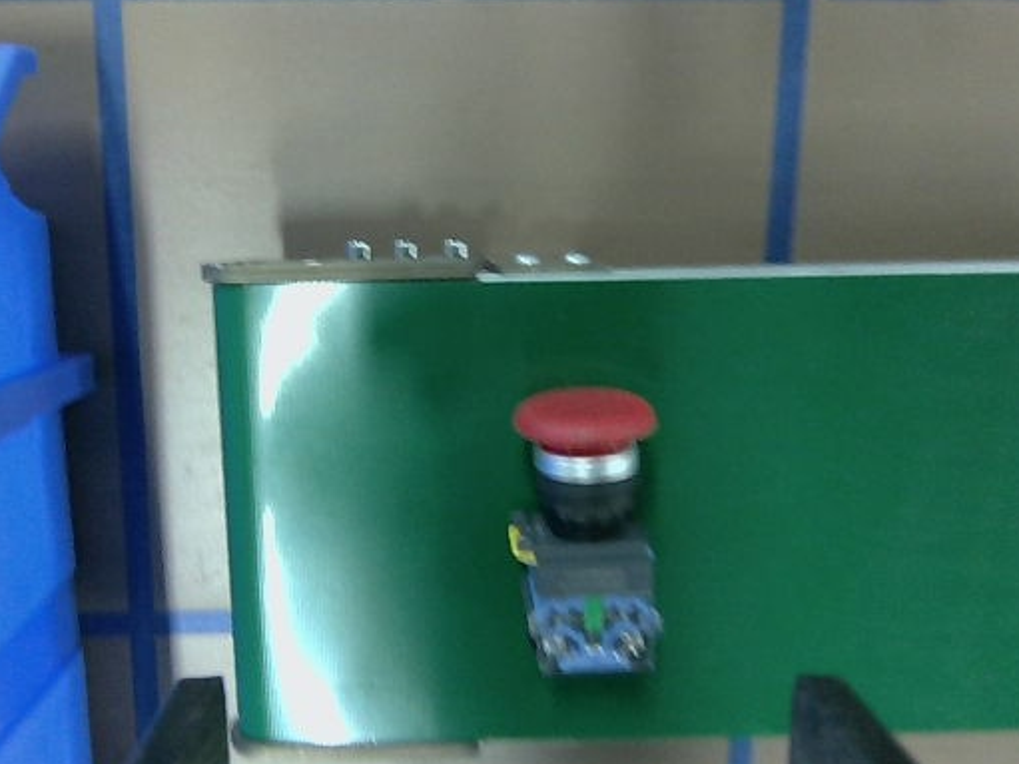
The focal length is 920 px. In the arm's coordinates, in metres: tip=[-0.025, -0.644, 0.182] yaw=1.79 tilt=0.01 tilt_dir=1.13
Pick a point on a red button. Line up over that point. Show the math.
Red button: at (585, 519)
Where the gripper would land: (487, 503)
Gap right in the image ~ 0.029 m
Gap up in the image ~ -0.003 m
Image right, in the arm's axes = (cos(yaw), sin(yaw)) = (cos(1.79), sin(1.79)) = (-0.217, 0.976)
Image up, in the arm's axes = (-sin(yaw), cos(yaw)) = (-0.976, -0.217)
Move = gap right * image right + gap up * image up = 0.029 * (-0.217, 0.976) + (-0.003) * (-0.976, -0.217) = (-0.003, 0.029) m
Target = tip + move = (-0.025, -0.644) + (-0.003, 0.029) = (-0.028, -0.615) m
Length of the move = sqrt((-0.003)**2 + 0.029**2) = 0.029 m
Lined up before moving (within 0.02 m)? 0.029 >= 0.02, so no
